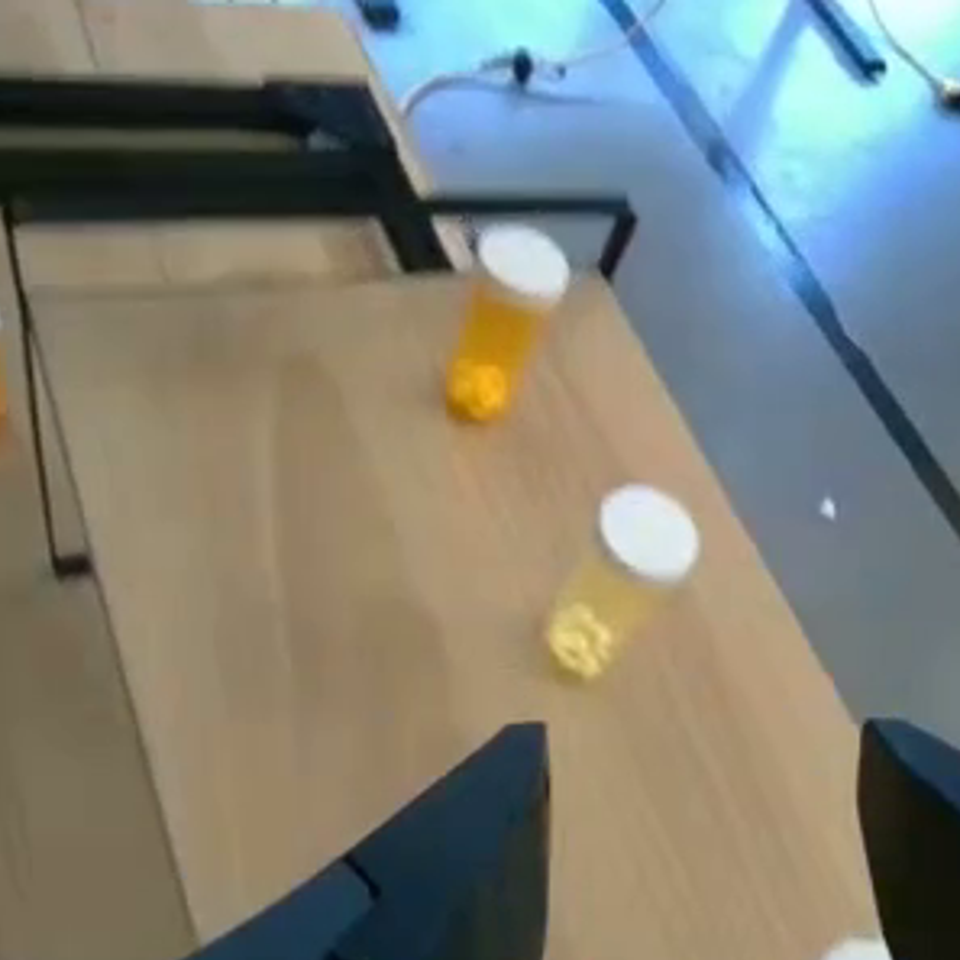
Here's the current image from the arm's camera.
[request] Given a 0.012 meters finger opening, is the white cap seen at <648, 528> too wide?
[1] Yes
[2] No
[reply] 1
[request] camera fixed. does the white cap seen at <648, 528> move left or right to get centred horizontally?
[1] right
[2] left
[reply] 2
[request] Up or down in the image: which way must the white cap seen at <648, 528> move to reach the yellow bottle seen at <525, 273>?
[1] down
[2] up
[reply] 2
